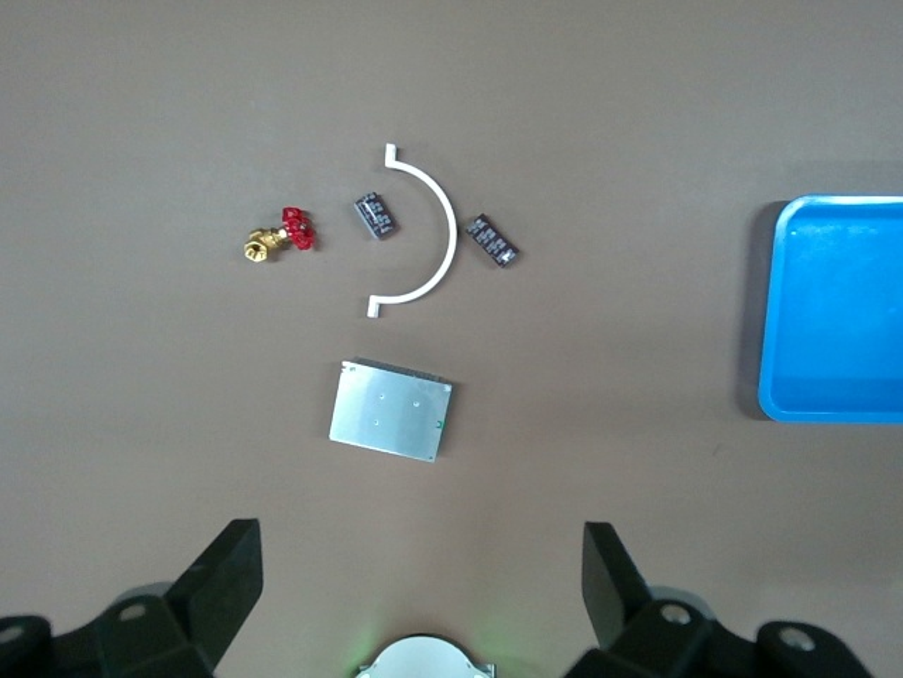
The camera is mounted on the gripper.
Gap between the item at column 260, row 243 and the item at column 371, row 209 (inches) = 3.4 inches
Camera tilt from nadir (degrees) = 9°
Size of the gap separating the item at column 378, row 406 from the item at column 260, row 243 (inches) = 5.8 inches
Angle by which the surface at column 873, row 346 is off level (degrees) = 0°
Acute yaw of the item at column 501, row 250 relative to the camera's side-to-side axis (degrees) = 44°
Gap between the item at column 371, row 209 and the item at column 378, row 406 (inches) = 5.5 inches
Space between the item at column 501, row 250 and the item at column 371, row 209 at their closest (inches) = 3.2 inches
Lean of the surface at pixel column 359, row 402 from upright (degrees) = 90°
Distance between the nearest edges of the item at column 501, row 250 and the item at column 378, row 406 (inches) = 5.7 inches
